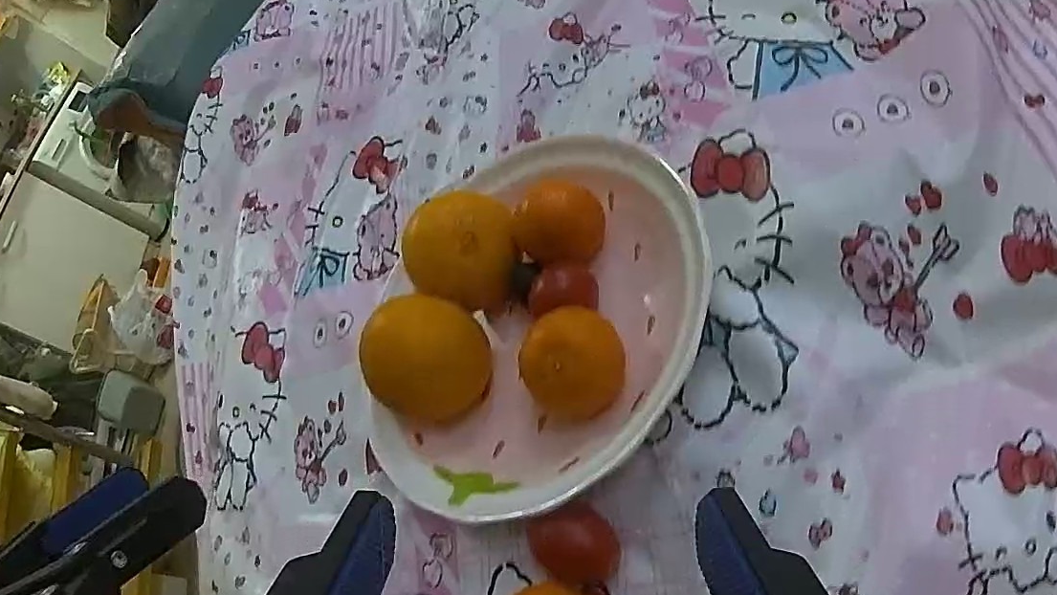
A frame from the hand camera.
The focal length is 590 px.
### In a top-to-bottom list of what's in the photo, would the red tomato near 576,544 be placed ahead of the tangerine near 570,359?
no

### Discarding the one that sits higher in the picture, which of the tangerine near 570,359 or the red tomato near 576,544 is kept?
the red tomato

